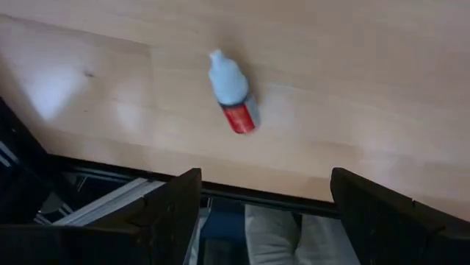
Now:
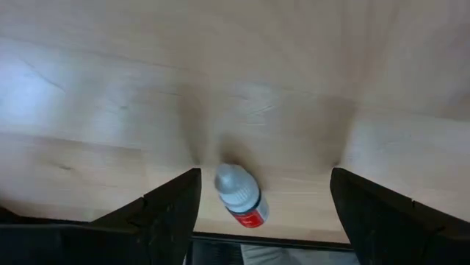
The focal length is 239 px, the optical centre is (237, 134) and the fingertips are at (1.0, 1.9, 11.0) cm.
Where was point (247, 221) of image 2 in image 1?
[237, 120]
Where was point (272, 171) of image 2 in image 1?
[266, 74]
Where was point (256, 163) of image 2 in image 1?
[250, 59]
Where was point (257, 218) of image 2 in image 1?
[247, 117]
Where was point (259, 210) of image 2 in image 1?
[249, 108]
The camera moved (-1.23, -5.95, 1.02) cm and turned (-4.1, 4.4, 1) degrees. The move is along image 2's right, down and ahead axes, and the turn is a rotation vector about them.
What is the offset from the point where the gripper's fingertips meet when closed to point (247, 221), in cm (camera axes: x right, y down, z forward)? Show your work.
In image 1: (237, 120)
Lens distortion: small
With the camera's turn undone = (237, 120) rotated by (4.1, -4.4, -1) degrees = (218, 103)
Disparity in y = 103 - 221 = -118 px
Pixels from centre = 103 - 134 = -31 px
Depth = (focal length * move down - pixels from centre * move ahead) / disparity = (239 * (-5.95) - (-31) * 1.02) / (-118) = (-1422.05 - (-31.62)) / (-118) = -1390.43 / (-118) = 11.8 cm
Right of the camera = (x - centre x) * depth / focal length = (247 - 237) * 11.8 / 239 = 0.5 cm
Down from the camera = (y - centre y) * depth / focal length = (221 - 134) * 11.8 / 239 = 4.3 cm
From the fingertips = (right, down, depth) - fingertips = (0.5, 4.3, 11.8) - (1.0, 1.9, 11.0) = (-0.5, 2.4, 0.8) cm
Is that point where the fingertips would close? no
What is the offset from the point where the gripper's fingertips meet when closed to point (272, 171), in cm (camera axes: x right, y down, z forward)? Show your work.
In image 1: (266, 74)
Lens distortion: small
With the camera's turn undone = (266, 74) rotated by (4.1, -4.4, -1) degrees = (247, 56)
Disparity in y = 56 - 171 = -115 px
Pixels from centre = 56 - 134 = -78 px
Depth = (focal length * move down - pixels from centre * move ahead) / disparity = (239 * (-5.95) - (-78) * 1.02) / (-115) = (-1422.05 - (-79.56)) / (-115) = -1342.49 / (-115) = 11.7 cm
Right of the camera = (x - centre x) * depth / focal length = (272 - 237) * 11.7 / 239 = 1.7 cm
Down from the camera = (y - centre y) * depth / focal length = (171 - 134) * 11.7 / 239 = 1.8 cm
From the fingertips = (right, down, depth) - fingertips = (1.7, 1.8, 11.7) - (1.0, 1.9, 11.0) = (0.7, -0.1, 0.7) cm
Is that point where the fingertips would close? maybe
